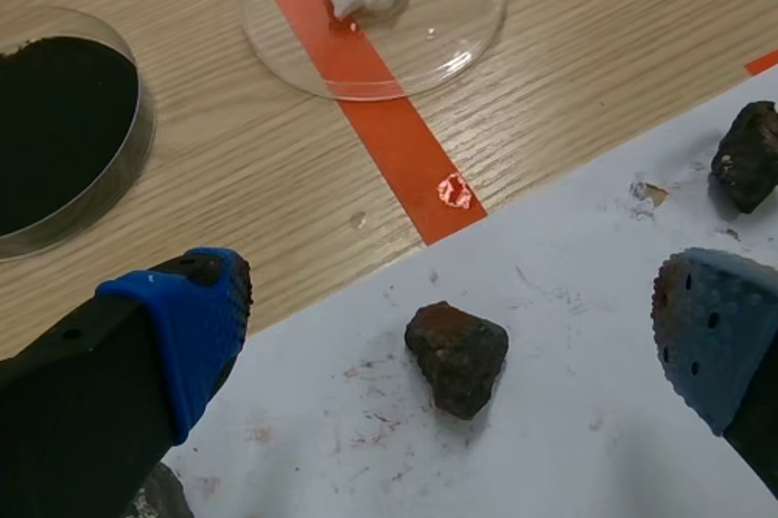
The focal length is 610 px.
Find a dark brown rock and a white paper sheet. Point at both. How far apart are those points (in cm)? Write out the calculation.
Dark brown rock: at (459, 349), depth ≈ 14.3 cm
White paper sheet: at (587, 509), depth ≈ 14.3 cm
Offset in the image plane ≈ 4.8 cm
Depth offset = 14.3 − 14.3 = 0.0 cm
Distance = √(offset in the image plane² + depth offset²) = √(4.8² + 0.0²) = 4.8 cm
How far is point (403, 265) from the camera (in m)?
0.171
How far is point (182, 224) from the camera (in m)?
0.181
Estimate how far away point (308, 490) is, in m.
0.149
